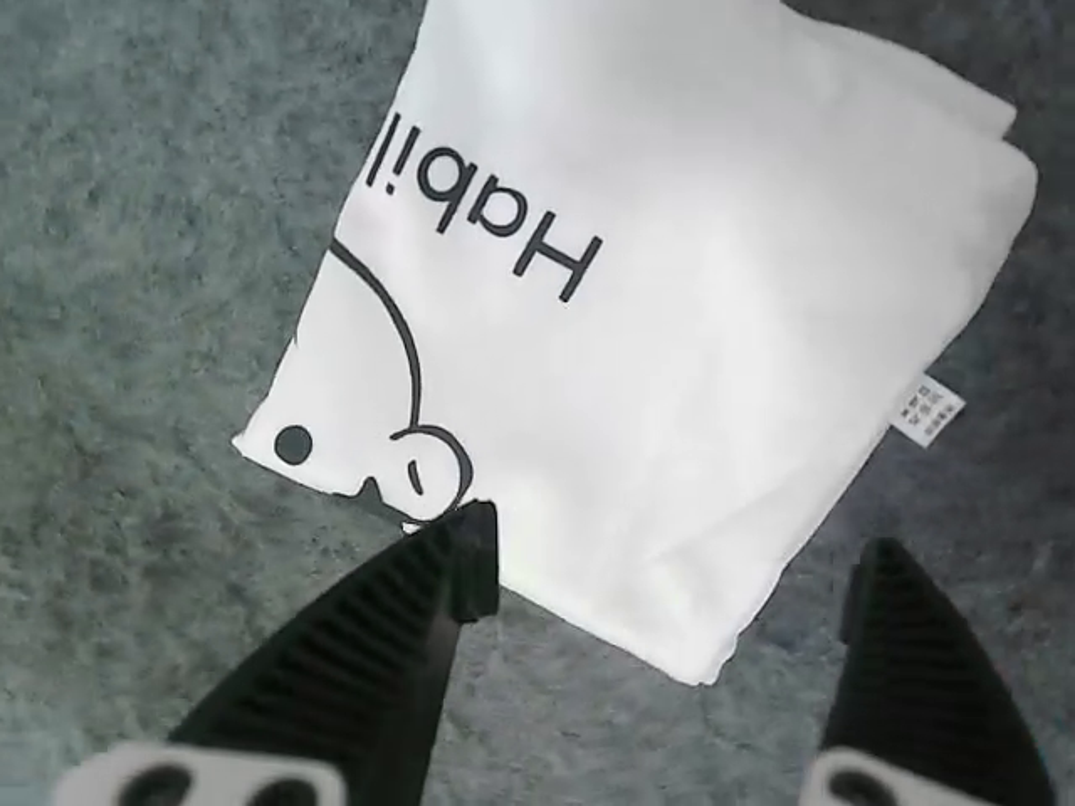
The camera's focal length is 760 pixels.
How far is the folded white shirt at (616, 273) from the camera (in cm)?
21.3
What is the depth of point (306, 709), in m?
0.085
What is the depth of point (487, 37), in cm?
20.1
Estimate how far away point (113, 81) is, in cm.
22.9
